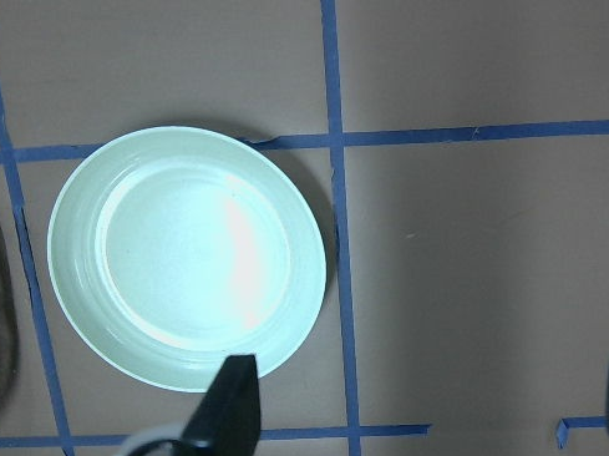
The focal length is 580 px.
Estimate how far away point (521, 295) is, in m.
0.44
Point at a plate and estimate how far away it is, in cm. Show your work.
Pixel: (187, 251)
Edges: (55, 290), (316, 223)
Size in pixels = sqrt((316 - 55)**2 + (290 - 223)**2) = 269 px
Physical size ~ 19.5 cm
Depth = focal length * physical size / size in pixels = 580 * 19.5 / 269 = 42.0 cm
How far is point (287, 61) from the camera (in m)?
0.40
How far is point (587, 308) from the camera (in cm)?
44.2
